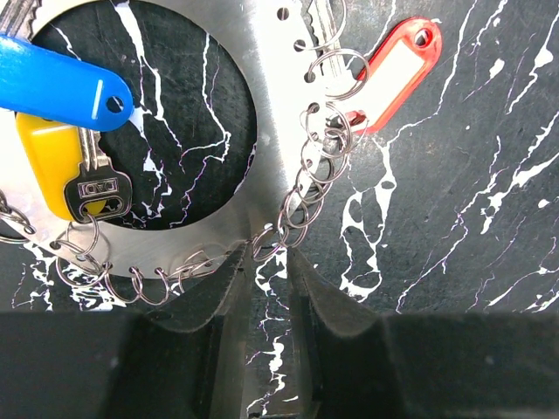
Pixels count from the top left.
what's the forward distance to the blue tag at (47, 85) from the fingertips along the tool axis
Give it in mm. Leave out the unit.
21
How far is the yellow-headed key at (51, 143) from me, looking through this camera? Give it in mm. Leave out the unit.
122
Left or right of the gripper: the blue tag at (47, 85)?
left
Is it a move to the right to line the TCP up with the yellow-headed key at (51, 143)? (Y/N)
N.
